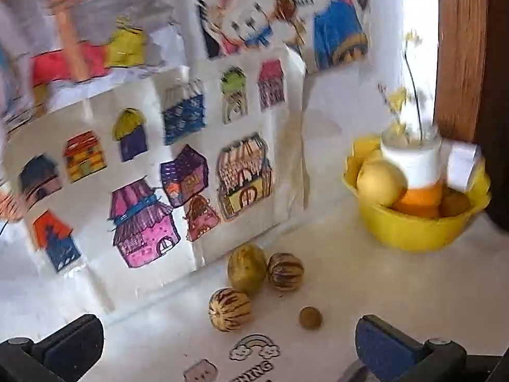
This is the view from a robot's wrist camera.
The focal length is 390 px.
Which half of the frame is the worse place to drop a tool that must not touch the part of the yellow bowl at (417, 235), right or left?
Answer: Right
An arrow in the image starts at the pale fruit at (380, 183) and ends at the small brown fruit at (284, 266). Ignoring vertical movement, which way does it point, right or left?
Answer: Left
